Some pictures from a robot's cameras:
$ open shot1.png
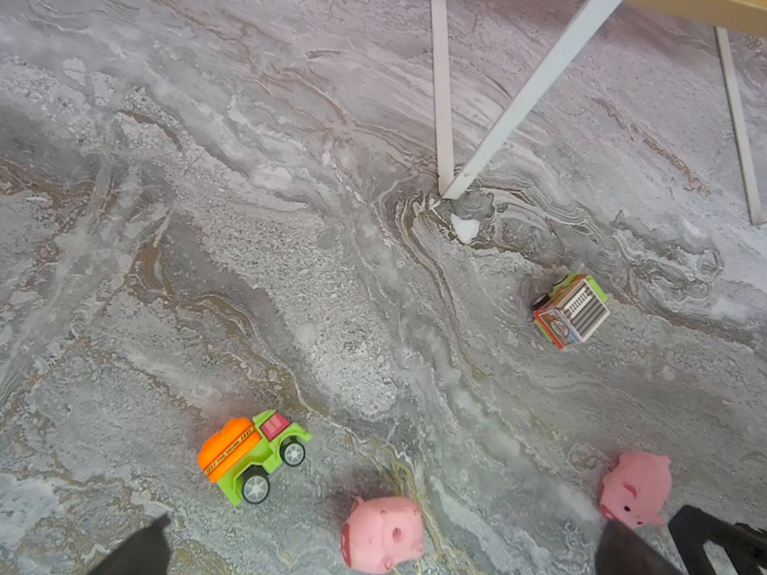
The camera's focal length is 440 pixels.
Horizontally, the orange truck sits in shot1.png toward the left.
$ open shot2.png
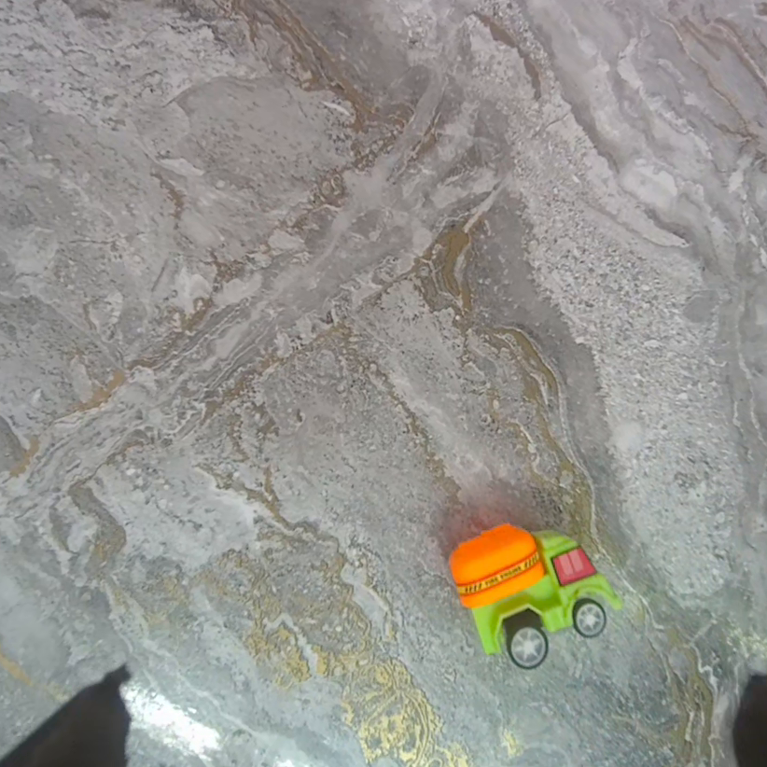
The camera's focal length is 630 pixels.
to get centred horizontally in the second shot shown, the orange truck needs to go left.
